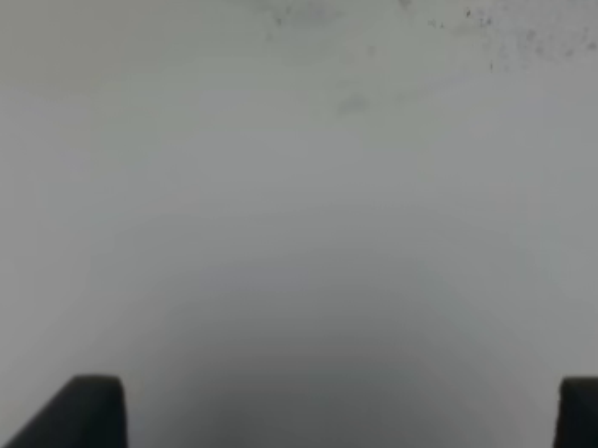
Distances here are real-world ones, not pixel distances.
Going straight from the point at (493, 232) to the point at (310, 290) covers 0.07 m.
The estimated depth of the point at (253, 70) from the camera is 0.43 m.
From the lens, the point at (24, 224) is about 0.40 m away.
